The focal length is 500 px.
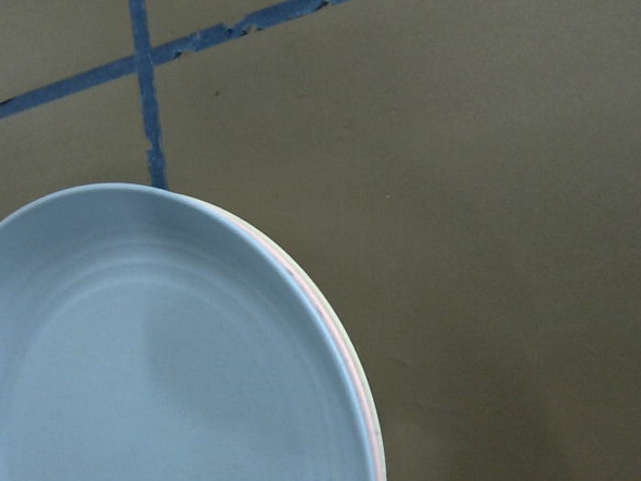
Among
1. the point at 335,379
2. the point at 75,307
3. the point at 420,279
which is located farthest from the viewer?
the point at 75,307

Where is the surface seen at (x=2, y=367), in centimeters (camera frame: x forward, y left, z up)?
(23.6, 15.1, -6.0)

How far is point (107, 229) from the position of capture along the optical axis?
0.213m

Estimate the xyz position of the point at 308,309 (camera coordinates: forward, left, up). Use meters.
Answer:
(0.168, 0.004, -0.023)

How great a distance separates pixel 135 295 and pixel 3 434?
0.101 metres

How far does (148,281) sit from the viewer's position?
0.212m

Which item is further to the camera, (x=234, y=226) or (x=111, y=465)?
(x=111, y=465)

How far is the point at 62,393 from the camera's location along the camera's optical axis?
0.751ft

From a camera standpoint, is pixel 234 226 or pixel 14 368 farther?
pixel 14 368

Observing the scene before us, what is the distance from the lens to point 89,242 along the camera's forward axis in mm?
217

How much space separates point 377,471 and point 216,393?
0.237 ft

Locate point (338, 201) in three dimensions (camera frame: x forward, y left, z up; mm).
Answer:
(197, -7, 15)

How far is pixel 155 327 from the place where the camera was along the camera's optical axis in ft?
0.691

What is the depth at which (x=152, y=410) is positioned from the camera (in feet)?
0.692

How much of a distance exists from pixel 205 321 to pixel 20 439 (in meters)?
0.120

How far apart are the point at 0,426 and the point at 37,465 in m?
0.027

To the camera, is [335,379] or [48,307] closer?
[335,379]

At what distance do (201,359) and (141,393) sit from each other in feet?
0.118

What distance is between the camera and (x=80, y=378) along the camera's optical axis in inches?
8.88

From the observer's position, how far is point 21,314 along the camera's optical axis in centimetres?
23.2

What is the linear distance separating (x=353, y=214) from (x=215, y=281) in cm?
6.0

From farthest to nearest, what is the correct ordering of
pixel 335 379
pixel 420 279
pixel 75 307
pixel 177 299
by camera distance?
pixel 75 307 → pixel 177 299 → pixel 420 279 → pixel 335 379

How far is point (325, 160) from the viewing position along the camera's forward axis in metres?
0.204
